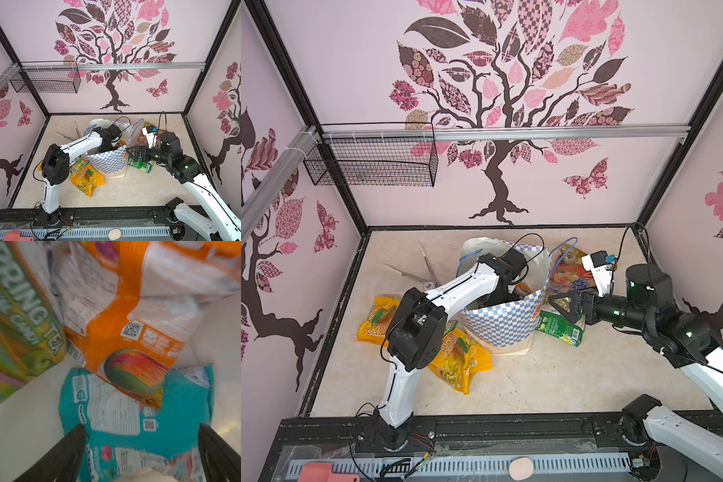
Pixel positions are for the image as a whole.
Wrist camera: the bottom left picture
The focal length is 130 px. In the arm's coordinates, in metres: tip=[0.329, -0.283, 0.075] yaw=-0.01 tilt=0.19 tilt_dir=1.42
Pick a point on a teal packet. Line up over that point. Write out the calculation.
Teal packet: at (176, 418)
Spot straight below the gripper: (138, 401)
Offset right in the image ~ 0.035 m
Offset up in the image ~ -0.014 m
Image right, in the arm's axes = (cos(yaw), sin(yaw)) = (cos(-0.01), sin(-0.01)) = (1.000, -0.010)
Image up, in the arm's axes = (-sin(yaw), cos(yaw)) = (0.010, 1.000)
Move = offset right * image right + offset up * image up = 0.035 * (1.000, -0.010) + (-0.014) * (0.010, 1.000) = (0.035, -0.014) m
Target = tip + move = (0.329, -0.283) + (0.035, -0.014) = (0.364, -0.297) m
Length of the move = sqrt(0.035**2 + (-0.014)**2) = 0.038 m
Lined up before the move (within 0.02 m)? 0.038 >= 0.02, so no
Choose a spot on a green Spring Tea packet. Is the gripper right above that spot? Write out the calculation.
Green Spring Tea packet: at (7, 313)
Spot straight below the gripper: (138, 401)
Offset right in the image ~ -0.071 m
Offset up in the image ~ 0.075 m
Image right, in the arm's axes = (cos(yaw), sin(yaw)) = (cos(-0.01), sin(-0.01)) = (1.000, -0.010)
Image up, in the arm's axes = (-sin(yaw), cos(yaw)) = (0.010, 1.000)
Move = offset right * image right + offset up * image up = -0.071 * (1.000, -0.010) + 0.075 * (0.010, 1.000) = (-0.070, 0.076) m
Target = tip + move = (0.329, -0.283) + (-0.070, 0.076) = (0.259, -0.207) m
Length of the move = sqrt((-0.070)**2 + 0.076**2) = 0.103 m
Lined up (within 0.02 m)? 0.103 >= 0.02, so no
